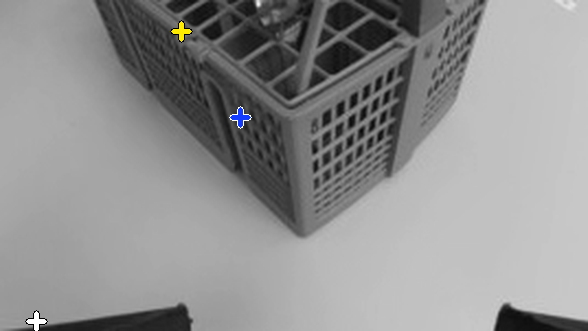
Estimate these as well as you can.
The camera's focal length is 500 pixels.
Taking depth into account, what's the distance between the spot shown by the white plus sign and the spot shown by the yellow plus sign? 7.6 inches
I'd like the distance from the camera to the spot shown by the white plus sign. 10.3 inches
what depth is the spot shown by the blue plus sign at 9.0 inches
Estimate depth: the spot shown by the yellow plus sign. 8.1 inches
